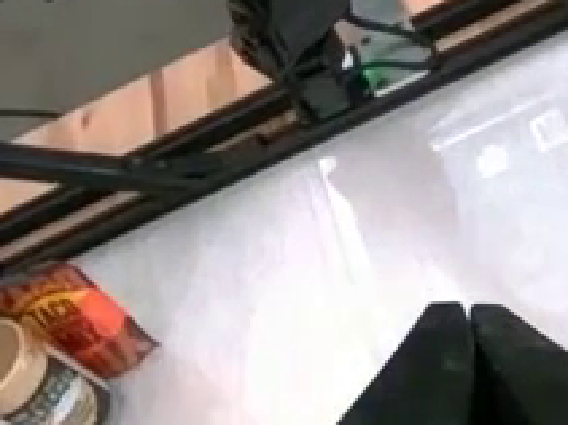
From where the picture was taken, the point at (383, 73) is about 718 millimetres away.
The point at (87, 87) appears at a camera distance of 2431 millimetres.
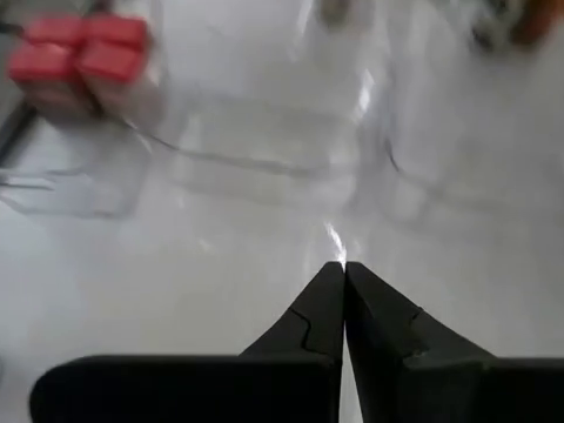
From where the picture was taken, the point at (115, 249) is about 424 millimetres away.
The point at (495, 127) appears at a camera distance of 493 millimetres.
